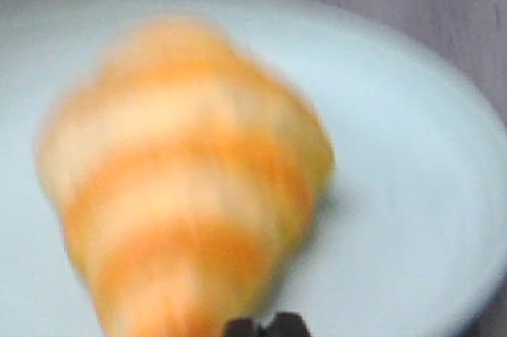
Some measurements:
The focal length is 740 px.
(1) Tell me how wide the bread is. No need to be exact. Use a full sentence.
Solution: For the bread, the width is 0.08 meters.
(2) camera to the bread distance pls
No need to be exact. Use a full sentence.
Solution: In camera coordinates, the bread has a depth of 0.19 meters.
